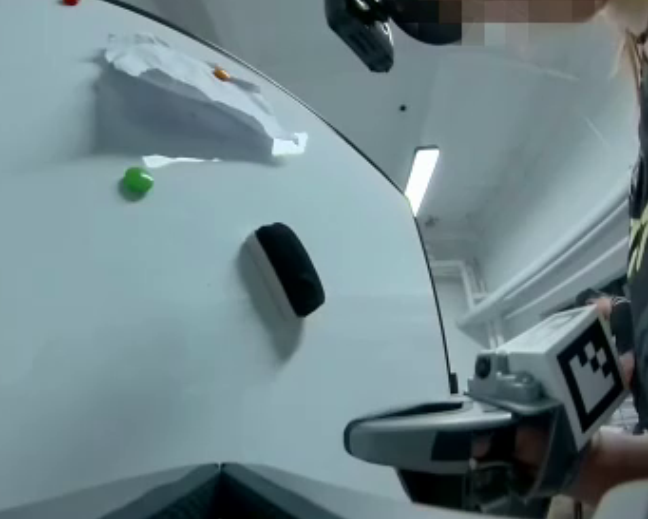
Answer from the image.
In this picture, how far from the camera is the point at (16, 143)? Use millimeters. 154 mm
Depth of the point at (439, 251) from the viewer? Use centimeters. 424.1 cm
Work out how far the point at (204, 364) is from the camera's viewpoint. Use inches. 8.4 in
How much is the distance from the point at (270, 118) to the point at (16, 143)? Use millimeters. 392 mm
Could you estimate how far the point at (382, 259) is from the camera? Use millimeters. 606 mm
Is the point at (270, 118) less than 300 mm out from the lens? nope
